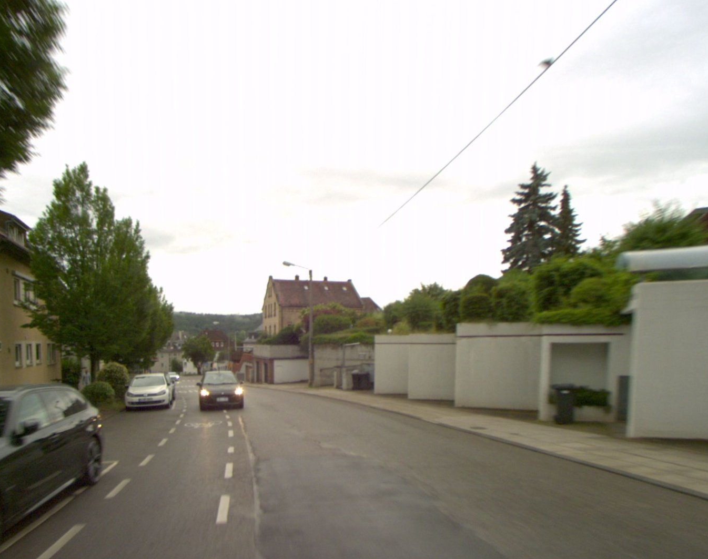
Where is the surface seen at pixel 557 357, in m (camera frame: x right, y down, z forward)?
(4.96, 2.03, 12.81)

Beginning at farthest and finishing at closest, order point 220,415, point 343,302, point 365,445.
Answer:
1. point 343,302
2. point 220,415
3. point 365,445

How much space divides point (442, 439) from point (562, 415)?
3514 millimetres

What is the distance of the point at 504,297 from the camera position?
16.4 m

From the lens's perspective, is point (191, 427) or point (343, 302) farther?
point (343, 302)

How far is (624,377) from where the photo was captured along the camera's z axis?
11725mm

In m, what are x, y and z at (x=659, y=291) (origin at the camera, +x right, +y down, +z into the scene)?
(5.28, 0.31, 9.59)

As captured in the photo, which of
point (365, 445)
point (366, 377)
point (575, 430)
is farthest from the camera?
point (366, 377)

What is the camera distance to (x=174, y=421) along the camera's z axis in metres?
14.2

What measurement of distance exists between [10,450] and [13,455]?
23 cm

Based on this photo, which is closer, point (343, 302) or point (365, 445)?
point (365, 445)

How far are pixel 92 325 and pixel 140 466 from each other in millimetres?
11220

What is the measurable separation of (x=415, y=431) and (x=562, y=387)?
11.5ft

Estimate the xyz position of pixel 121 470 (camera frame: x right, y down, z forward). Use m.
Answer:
(-4.01, 3.21, 7.29)

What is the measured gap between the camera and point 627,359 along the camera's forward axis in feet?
38.6

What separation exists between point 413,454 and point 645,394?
445cm

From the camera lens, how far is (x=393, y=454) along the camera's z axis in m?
8.21

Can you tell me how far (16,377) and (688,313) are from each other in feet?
71.8

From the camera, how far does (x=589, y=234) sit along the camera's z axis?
47.8 metres

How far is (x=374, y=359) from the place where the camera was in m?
26.8

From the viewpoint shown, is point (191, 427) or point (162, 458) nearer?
point (162, 458)

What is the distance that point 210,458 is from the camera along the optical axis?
8180mm

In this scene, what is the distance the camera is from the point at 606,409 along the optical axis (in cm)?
1176
